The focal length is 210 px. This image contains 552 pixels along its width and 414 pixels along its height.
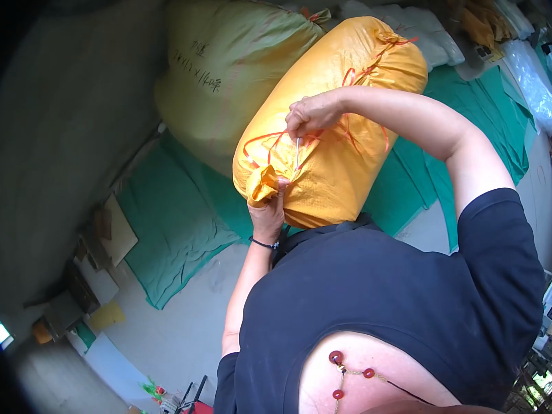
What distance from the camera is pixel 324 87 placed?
0.40 metres

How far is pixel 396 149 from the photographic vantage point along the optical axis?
1.19m

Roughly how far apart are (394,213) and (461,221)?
1.24 m

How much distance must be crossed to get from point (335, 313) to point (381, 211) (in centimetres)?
126.0

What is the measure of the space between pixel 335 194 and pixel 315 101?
0.645 ft

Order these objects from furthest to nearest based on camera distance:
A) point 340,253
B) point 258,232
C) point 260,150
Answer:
point 260,150
point 258,232
point 340,253

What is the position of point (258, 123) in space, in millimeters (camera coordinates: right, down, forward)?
(-41, -181, 438)

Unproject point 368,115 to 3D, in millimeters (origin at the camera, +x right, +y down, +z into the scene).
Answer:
(136, -139, 276)

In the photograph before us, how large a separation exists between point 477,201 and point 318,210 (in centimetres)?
30.1

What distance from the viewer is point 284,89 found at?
1.448ft

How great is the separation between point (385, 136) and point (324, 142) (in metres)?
0.16

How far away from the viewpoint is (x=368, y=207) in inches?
50.07

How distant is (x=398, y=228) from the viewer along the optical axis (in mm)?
1270

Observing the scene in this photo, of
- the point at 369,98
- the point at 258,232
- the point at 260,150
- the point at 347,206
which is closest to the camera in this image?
the point at 369,98

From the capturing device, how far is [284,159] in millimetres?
397

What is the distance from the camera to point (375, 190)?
4.143 ft

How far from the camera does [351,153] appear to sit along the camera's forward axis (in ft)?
1.38

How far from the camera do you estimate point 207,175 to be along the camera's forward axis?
4.294 ft

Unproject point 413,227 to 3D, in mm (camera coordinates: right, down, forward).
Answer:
(949, 140, 1238)

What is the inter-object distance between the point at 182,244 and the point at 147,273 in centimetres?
48.7

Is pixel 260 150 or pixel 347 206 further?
pixel 347 206

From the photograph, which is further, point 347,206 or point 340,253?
point 347,206
